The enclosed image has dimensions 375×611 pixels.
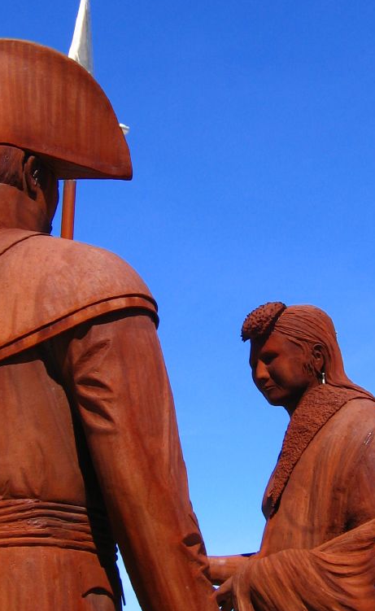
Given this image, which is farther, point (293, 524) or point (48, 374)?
point (293, 524)

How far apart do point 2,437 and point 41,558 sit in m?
0.37

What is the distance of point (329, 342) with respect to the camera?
16.3 ft

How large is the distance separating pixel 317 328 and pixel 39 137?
1671 mm

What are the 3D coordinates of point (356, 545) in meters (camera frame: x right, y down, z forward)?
(0.64, 0.91, 4.30)

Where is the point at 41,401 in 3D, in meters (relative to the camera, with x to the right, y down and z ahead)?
(-0.43, 0.29, 3.34)

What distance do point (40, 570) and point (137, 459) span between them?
1.36 feet

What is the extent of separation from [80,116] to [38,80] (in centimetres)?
19

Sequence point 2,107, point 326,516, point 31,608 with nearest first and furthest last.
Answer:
point 31,608 → point 2,107 → point 326,516

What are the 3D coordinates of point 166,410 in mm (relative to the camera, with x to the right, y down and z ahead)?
(-64, 316, 3387)

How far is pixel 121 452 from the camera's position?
10.6ft

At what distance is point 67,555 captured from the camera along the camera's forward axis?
3.24m

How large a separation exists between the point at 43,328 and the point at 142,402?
0.37m

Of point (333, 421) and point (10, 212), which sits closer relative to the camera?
point (10, 212)

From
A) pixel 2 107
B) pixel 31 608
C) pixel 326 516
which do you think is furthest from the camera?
pixel 326 516

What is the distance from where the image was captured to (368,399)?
4800 mm

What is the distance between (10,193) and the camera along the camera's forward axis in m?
3.82

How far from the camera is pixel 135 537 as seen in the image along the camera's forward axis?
3234mm

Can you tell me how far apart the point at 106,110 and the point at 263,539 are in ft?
6.28

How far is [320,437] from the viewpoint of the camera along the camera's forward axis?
15.4 feet

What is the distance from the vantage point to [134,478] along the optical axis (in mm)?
3232

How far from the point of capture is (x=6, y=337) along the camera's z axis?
3.32 m

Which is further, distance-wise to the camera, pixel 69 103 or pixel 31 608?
pixel 69 103
